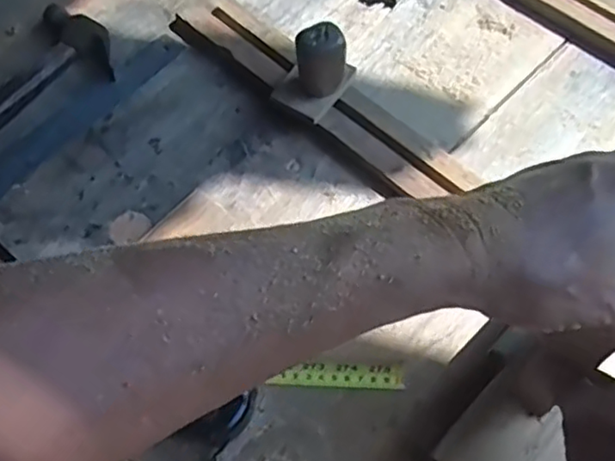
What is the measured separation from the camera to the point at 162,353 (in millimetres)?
199

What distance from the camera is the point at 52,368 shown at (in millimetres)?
183

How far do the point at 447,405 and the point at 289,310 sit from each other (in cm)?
30.1

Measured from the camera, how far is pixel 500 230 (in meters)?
0.241

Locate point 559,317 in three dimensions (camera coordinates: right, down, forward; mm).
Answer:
(100, 35, 252)

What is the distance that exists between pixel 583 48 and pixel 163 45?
432 mm

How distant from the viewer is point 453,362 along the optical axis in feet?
1.617

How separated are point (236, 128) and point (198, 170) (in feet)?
0.186

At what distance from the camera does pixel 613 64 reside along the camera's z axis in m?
0.641

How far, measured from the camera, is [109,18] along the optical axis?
0.673 metres

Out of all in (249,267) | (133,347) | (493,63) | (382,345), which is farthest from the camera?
(493,63)

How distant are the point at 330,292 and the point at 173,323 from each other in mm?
55

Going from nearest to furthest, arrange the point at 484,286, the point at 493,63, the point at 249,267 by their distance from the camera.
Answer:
the point at 249,267
the point at 484,286
the point at 493,63

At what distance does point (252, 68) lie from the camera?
0.628 m

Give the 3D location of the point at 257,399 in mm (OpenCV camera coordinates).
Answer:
(-38, 128, 480)

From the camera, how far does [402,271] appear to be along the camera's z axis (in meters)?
0.229

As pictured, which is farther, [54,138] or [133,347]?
[54,138]

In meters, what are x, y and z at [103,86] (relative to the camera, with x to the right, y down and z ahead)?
(-0.202, -0.143, 0.628)

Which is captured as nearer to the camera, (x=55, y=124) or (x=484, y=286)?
(x=484, y=286)

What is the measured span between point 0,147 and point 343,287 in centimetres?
49.5

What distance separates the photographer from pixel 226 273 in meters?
0.213
